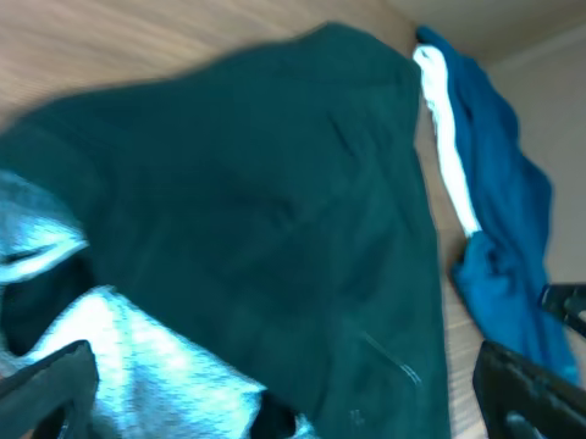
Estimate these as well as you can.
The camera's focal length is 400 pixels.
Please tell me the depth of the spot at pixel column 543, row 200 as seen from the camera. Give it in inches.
roughly 29.2 in

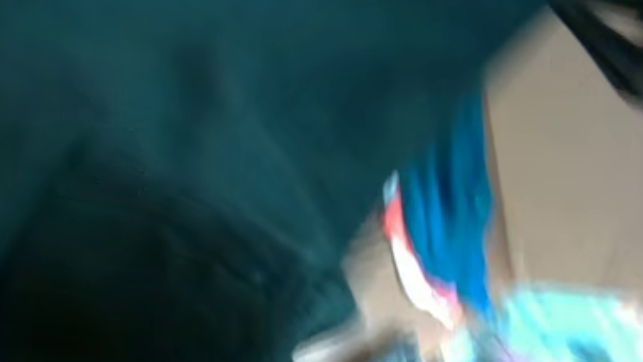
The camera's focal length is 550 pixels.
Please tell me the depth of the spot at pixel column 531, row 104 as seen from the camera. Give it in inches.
roughly 32.1 in

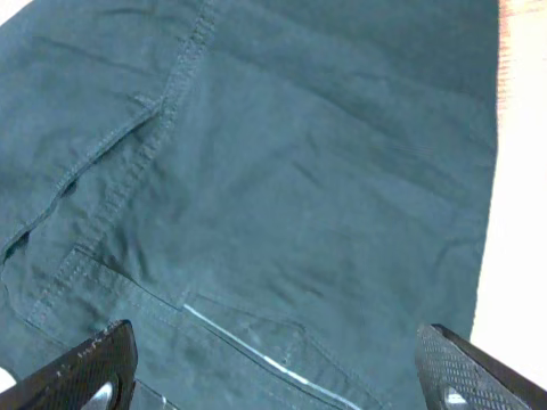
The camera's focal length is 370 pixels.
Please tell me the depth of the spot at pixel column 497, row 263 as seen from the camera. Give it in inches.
roughly 8.6 in

